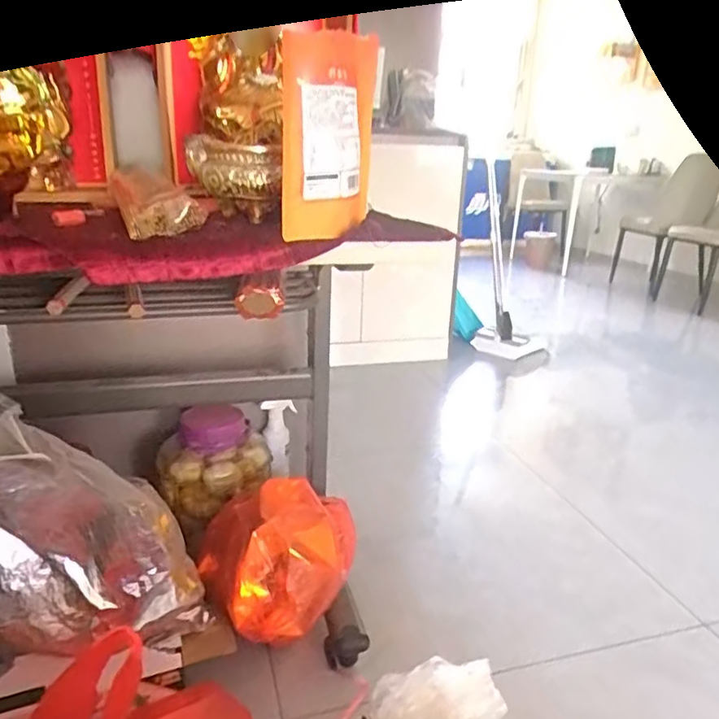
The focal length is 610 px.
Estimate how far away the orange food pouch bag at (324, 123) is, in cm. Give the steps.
Edge pixels: (330, 29), (329, 240)
Actual size ≈ 23.1 cm
Apparent size = √((330 − 329)² + (240 − 29)²) = 211 px
Distance from the camera = focal length × actual size ÷ apparent size = 610 × 23.1 ÷ 211 = 66.8 cm
